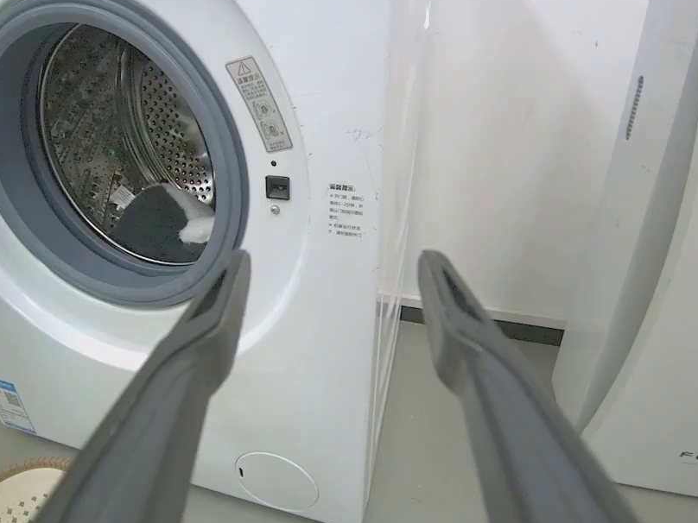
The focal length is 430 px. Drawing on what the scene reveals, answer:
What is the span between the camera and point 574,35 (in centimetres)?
69.5

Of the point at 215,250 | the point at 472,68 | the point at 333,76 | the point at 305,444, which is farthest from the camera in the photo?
the point at 472,68

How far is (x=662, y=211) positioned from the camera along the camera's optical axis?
0.492 meters

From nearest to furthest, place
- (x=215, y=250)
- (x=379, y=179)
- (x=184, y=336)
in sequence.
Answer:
(x=184, y=336) < (x=379, y=179) < (x=215, y=250)

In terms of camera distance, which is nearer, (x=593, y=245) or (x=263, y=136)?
(x=263, y=136)

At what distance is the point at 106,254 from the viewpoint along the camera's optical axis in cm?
56.0

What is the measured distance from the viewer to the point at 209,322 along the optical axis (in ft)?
0.282

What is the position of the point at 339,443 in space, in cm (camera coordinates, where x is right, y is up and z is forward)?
(-1.2, -20.6, 49.4)

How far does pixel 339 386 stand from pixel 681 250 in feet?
1.288

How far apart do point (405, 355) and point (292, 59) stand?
0.729 m

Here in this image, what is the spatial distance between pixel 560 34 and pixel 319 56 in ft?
1.921

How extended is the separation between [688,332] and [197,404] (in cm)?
60.2

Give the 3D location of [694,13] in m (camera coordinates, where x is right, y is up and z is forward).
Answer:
(0.341, 0.245, 0.411)

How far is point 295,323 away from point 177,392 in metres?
0.358

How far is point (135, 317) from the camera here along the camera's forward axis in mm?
508

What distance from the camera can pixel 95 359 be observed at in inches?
20.89

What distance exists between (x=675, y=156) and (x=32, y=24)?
2.180 ft

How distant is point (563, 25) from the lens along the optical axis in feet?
2.270

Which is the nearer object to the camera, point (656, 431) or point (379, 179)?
point (379, 179)

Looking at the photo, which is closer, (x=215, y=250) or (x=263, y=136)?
(x=263, y=136)

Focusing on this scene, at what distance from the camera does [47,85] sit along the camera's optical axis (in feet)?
1.618

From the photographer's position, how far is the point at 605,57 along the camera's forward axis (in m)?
0.699

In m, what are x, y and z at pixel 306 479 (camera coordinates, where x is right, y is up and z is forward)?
(-0.054, -0.270, 0.539)
